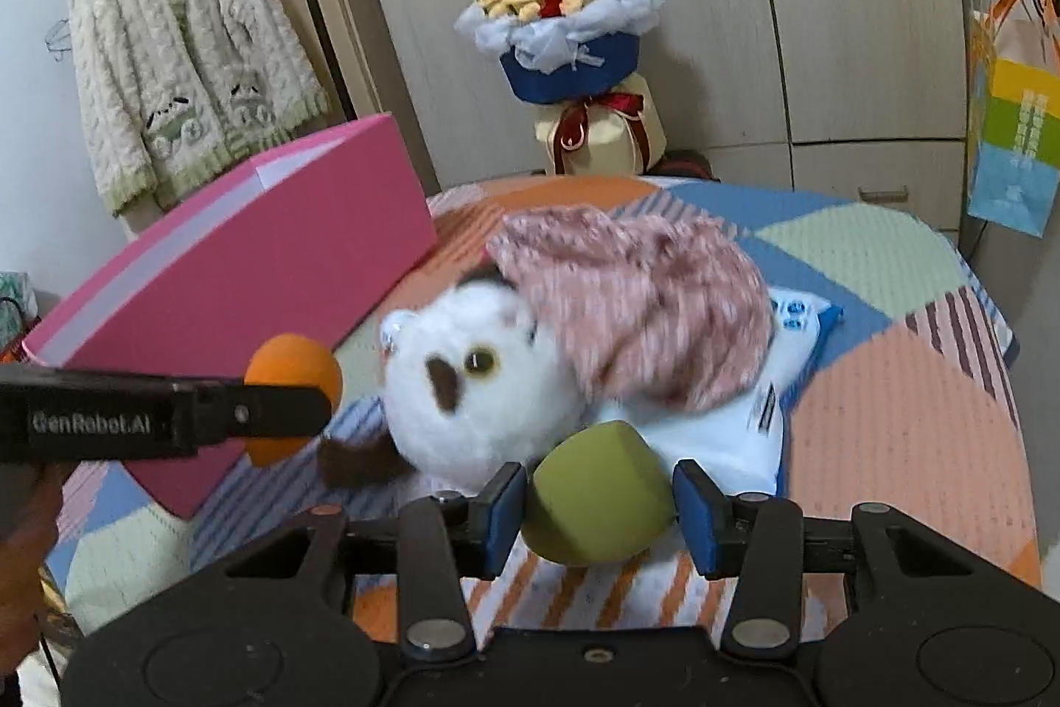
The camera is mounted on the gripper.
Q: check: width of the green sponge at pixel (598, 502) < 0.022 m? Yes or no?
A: No
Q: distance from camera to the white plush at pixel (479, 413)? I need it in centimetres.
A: About 17.2 cm
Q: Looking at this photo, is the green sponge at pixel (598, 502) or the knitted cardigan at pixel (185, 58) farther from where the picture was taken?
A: The knitted cardigan
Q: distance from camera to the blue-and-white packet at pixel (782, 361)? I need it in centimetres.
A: About 20.1 cm
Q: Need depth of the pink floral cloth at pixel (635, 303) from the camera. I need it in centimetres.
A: About 17.0 cm
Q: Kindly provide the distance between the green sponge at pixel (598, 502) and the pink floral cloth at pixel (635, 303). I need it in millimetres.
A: About 68 mm
